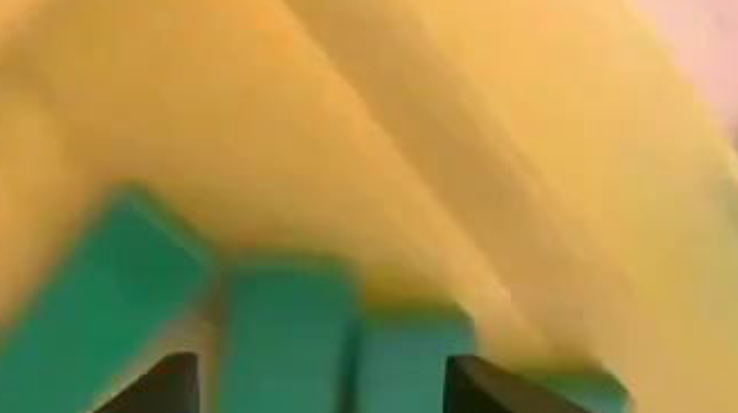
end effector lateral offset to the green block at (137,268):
3.8 cm to the left
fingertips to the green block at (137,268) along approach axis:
4.2 cm
